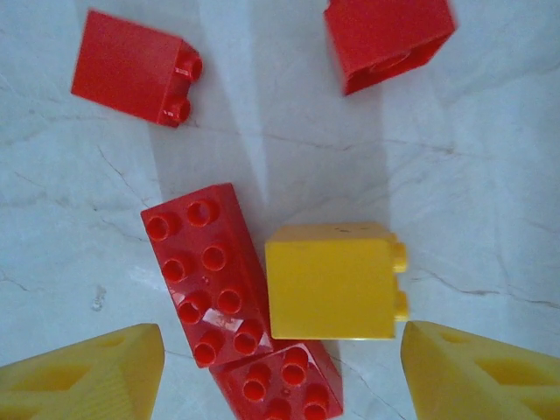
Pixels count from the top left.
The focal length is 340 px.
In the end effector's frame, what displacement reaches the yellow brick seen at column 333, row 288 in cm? Travel 1.6 cm to the right, 0.5 cm up and 1.5 cm forward.
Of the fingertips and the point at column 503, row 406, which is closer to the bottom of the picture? The point at column 503, row 406 is closer to the bottom edge than the fingertips.
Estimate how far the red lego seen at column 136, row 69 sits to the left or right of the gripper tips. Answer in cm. 5.2 cm to the left or so.
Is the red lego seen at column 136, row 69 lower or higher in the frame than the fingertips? The red lego seen at column 136, row 69 is higher in the frame.
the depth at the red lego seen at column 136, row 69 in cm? About 12.3 cm from the camera.
